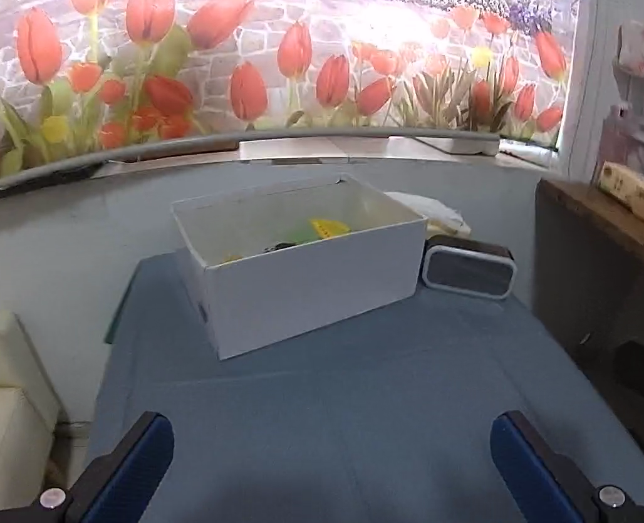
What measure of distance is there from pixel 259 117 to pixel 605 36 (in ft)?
2.732

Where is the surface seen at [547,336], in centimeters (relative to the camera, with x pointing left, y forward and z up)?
(-31.3, 46.2, -9.8)

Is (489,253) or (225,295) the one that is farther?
(489,253)

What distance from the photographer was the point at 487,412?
35.2 cm

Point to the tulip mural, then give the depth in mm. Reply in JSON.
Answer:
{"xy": [242, 37], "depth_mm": 532}

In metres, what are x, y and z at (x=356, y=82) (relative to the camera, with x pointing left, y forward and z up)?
(-0.058, 0.628, 0.317)

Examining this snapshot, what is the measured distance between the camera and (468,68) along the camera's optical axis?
2.173 feet

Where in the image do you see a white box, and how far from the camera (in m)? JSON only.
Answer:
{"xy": [304, 270], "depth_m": 0.413}

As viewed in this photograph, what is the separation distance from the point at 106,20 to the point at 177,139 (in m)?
0.247

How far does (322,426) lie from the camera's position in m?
0.340

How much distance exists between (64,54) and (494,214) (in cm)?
91.2

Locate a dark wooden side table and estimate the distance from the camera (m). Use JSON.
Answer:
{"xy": [609, 210], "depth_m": 0.643}

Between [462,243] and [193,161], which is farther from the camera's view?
[193,161]

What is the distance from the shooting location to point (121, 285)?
0.712m

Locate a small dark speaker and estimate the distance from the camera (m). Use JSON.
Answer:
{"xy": [467, 273], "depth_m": 0.529}

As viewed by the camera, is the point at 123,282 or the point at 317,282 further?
the point at 123,282

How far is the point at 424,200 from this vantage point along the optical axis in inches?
22.05

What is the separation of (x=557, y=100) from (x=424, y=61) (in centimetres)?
39.1

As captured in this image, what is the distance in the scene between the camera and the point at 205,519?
9.77 inches

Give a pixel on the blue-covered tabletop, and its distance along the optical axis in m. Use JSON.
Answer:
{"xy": [342, 433], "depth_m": 0.334}

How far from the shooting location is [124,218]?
2.138 feet

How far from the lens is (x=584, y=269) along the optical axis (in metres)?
0.977
